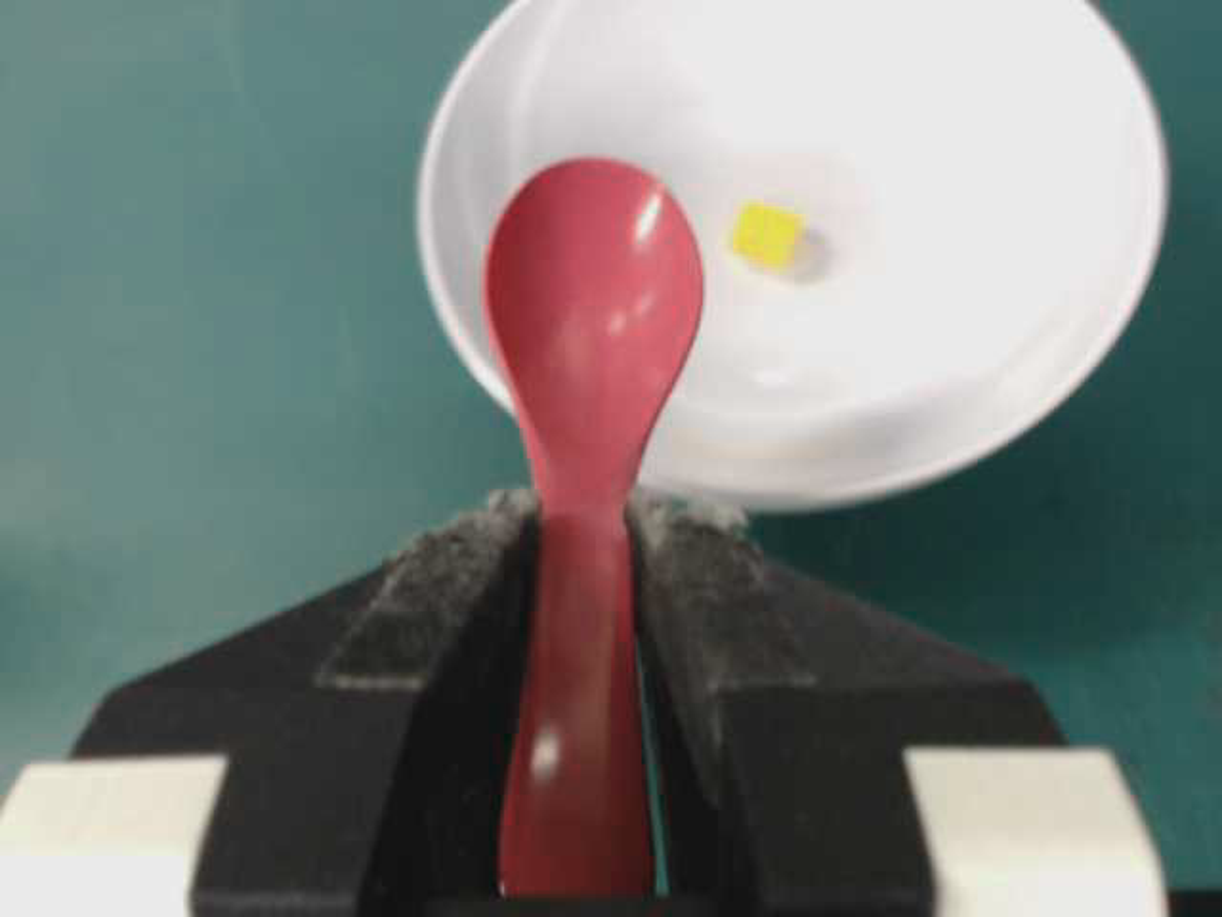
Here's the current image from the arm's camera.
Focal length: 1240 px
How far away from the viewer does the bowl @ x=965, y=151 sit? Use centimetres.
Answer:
~29.6 cm
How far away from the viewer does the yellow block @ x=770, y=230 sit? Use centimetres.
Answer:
~30.4 cm
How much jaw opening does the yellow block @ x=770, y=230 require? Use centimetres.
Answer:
~1.6 cm
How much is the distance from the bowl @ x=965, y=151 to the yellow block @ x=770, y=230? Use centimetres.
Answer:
~4.9 cm
